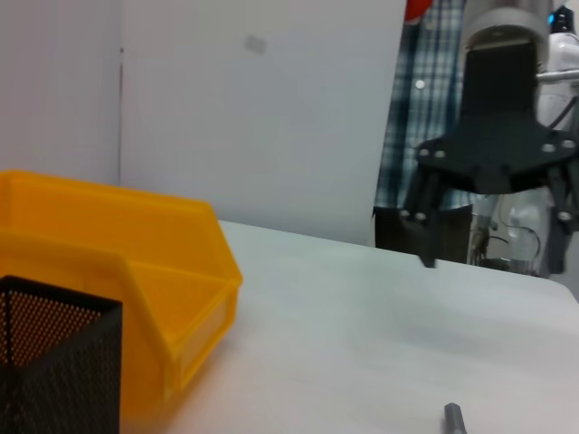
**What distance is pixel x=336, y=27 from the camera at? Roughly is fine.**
76 cm

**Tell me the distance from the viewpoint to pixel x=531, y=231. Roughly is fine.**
200 cm

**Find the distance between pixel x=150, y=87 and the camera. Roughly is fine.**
80 cm

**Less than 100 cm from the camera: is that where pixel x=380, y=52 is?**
yes

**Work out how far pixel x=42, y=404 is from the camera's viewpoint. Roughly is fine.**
23 cm

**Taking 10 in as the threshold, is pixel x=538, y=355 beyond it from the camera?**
yes

